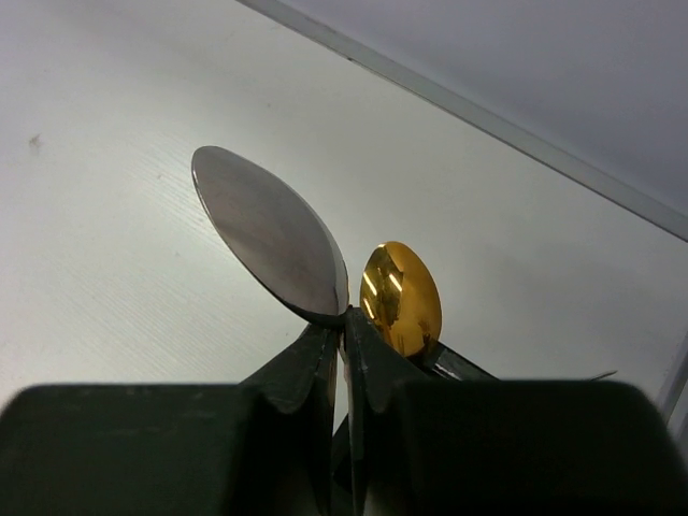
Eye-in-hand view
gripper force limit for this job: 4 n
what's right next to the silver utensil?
a gold spoon is next to it.
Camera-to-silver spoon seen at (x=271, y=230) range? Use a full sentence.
The camera depth at the silver spoon seen at (x=271, y=230) is 11cm.
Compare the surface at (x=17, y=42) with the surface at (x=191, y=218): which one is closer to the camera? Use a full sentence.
Comparing how far the surface at (x=17, y=42) and the surface at (x=191, y=218) are from the camera, the nearer is the surface at (x=191, y=218).
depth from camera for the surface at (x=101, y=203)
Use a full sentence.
The depth of the surface at (x=101, y=203) is 41cm.
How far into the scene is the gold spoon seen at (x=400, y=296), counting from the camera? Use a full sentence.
Seen from the camera, the gold spoon seen at (x=400, y=296) lies at a depth of 21cm.
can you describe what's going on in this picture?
a dark gripper is at the bottom of the view with a silver spoon sticking up between its fingers. a shiny gold spoon with a dark handle is close by, and behind them is a plain whitish surface with a raised edge.
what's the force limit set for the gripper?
4 n
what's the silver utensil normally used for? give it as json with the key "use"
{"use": "scooping, stirring or eating food"}
